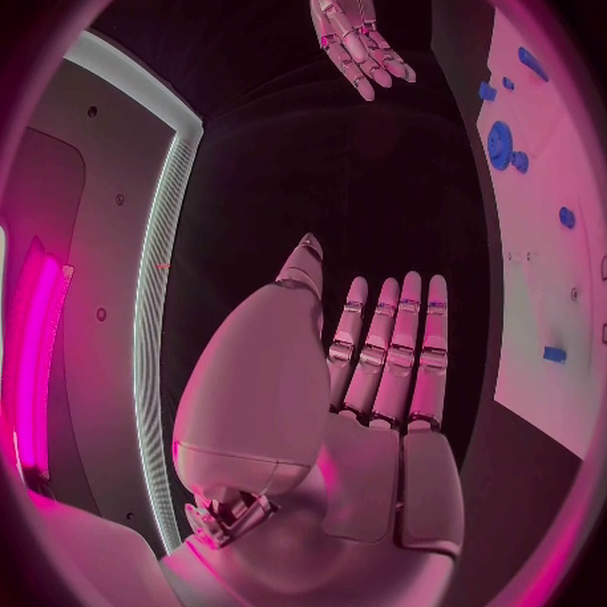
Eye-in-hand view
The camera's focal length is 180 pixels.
Report the point-to-point distance between the spot at pixel <298, 166> and the spot at pixel <391, 254>. Report lengths in inches. Digits only.
=> 19.7
Report the point-to-point distance between the spot at pixel <226, 170> and the spot at pixel <203, 182>. Report lengths in inches. Digits only.
=> 9.4
Report the point-to-point distance between the spot at pixel <271, 126> and the spot at pixel <193, 206>. Report lengths in inches. Digits only.
=> 26.7
I want to know how far the spot at pixel <193, 206> is from the camera. Report lengths in inches. Digits only.
=> 41.6
What is the depth value of the spot at pixel <203, 182>? Report lengths in inches. Digits only.
=> 40.8
Is the spot at pixel <271, 126> at a shallower depth than the spot at pixel <391, 254>?
=> No
